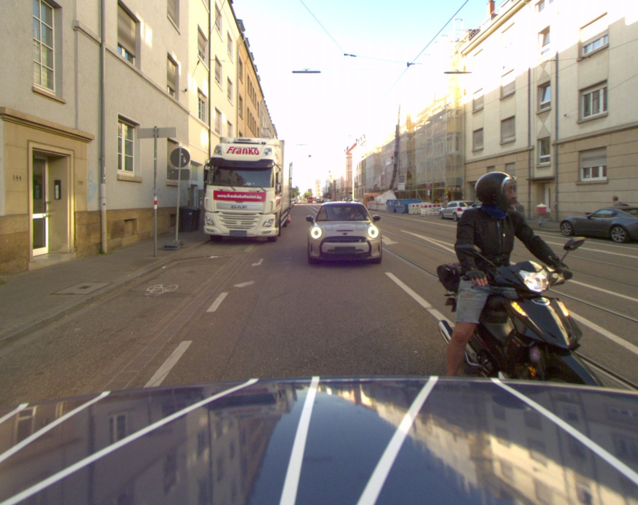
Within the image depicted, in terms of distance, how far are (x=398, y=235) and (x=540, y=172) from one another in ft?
40.8

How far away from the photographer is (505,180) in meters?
24.7

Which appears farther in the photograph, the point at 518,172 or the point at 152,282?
the point at 518,172

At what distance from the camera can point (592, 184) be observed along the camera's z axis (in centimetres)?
1736

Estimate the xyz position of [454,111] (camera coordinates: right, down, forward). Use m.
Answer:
(11.97, -12.41, 29.41)

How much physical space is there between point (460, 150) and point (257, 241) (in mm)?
24410

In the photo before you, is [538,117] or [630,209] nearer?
[630,209]

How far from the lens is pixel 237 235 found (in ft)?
37.7

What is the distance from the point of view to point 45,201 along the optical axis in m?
7.66

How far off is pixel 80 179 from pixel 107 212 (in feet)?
4.89

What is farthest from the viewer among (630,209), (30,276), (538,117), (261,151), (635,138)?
(538,117)

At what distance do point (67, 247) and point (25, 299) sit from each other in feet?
8.88

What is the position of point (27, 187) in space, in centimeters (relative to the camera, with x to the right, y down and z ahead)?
(-561, -126, 659)

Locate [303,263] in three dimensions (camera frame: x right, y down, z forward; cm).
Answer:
(-39, 23, 912)

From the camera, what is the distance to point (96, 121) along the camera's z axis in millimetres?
8588

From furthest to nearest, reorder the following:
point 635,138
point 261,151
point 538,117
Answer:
1. point 538,117
2. point 635,138
3. point 261,151

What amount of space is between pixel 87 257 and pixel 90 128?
3.19m

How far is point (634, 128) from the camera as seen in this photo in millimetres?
14775

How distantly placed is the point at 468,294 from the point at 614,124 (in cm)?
1967

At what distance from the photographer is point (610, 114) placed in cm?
1596

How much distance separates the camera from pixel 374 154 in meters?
59.1

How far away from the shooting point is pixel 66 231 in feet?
25.7

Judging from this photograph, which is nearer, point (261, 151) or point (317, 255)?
point (317, 255)
